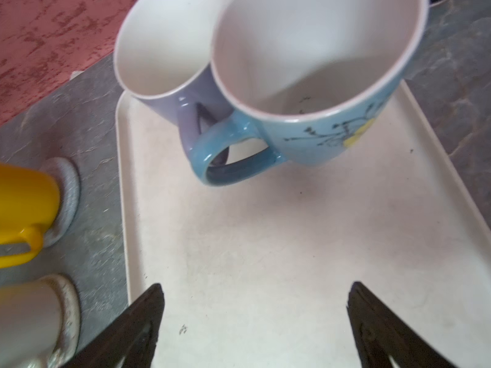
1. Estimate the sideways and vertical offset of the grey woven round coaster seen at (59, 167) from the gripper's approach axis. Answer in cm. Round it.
It's 25 cm to the left and 2 cm down in the gripper's frame.
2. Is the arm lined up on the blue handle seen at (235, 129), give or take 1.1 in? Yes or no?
no
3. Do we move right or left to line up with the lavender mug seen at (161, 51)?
That's left.
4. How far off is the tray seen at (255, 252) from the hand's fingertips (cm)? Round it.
I'd put it at 8 cm.
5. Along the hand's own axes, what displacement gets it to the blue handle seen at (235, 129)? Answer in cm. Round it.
Measured from the fingertips in the gripper's frame, the blue handle seen at (235, 129) lies 1 cm to the left, 6 cm up and 4 cm forward.
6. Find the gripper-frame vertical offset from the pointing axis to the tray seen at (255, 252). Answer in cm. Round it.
In the tool frame, the vertical correction needed to align with the tray seen at (255, 252) is 4 cm down.
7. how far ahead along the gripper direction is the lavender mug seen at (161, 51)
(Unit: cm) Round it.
The lavender mug seen at (161, 51): 13 cm.
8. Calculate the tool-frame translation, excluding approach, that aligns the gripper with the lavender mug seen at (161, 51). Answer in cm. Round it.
The sideways and vertical offset from the gripper's axis to the lavender mug seen at (161, 51) is 7 cm to the left and 10 cm up.
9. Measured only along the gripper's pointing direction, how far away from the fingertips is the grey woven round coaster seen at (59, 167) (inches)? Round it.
Looks like 7 in.
